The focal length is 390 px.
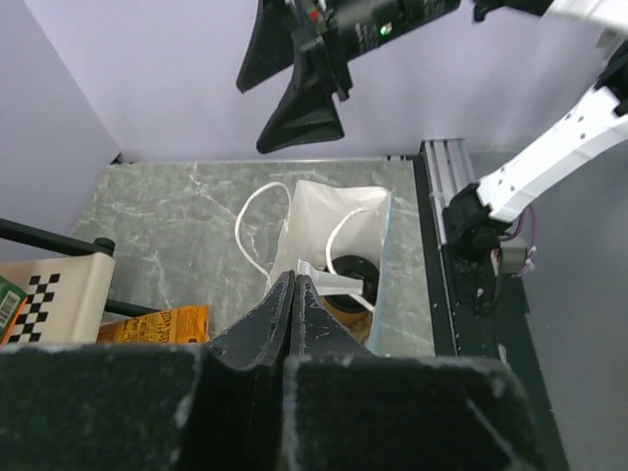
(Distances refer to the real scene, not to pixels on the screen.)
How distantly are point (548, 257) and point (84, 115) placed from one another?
951 mm

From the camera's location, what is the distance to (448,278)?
0.67m

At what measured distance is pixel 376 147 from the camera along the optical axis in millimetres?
881

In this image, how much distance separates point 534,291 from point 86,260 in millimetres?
674

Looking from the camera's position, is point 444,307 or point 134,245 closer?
point 444,307

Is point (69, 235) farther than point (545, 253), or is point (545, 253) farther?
point (69, 235)

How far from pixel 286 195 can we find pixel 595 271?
58.0 cm

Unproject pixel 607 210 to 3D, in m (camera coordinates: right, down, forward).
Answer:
(0.560, -0.052, 0.721)

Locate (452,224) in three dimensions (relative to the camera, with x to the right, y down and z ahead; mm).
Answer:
(228, -22, 625)

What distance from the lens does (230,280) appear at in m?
0.70

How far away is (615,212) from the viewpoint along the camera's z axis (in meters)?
0.72

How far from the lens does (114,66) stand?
73.8cm

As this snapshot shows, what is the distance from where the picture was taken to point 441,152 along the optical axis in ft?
2.75

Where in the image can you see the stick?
[331, 284]

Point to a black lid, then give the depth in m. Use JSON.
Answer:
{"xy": [355, 269], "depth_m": 0.545}

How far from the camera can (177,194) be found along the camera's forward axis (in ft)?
2.71

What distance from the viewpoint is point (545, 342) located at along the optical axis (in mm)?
590

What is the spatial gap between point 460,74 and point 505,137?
0.688 feet

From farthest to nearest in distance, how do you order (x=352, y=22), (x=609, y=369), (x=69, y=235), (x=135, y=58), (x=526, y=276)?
(x=69, y=235), (x=135, y=58), (x=526, y=276), (x=609, y=369), (x=352, y=22)
